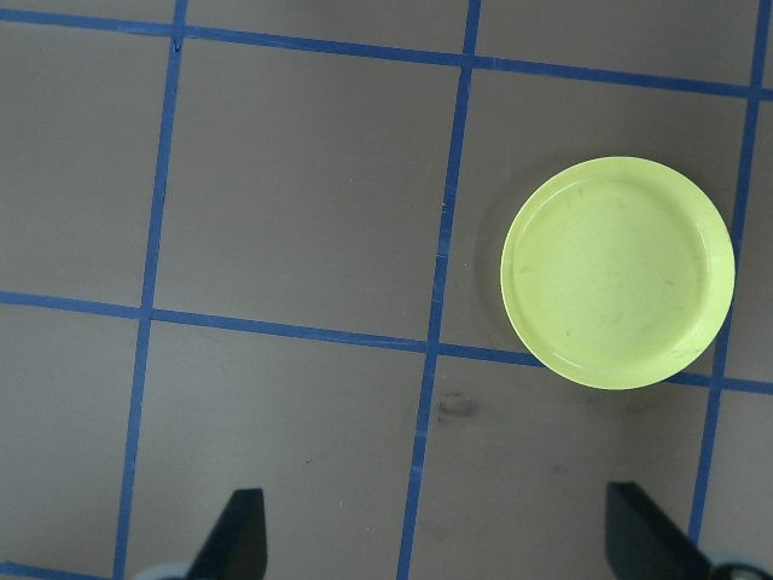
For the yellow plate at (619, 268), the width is 0.184 metres.
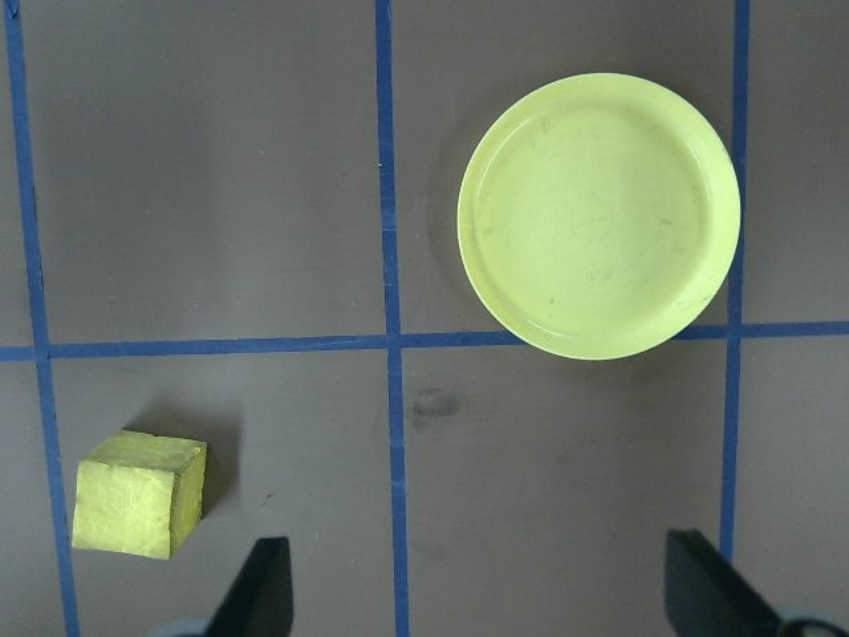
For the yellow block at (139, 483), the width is 0.079 metres.
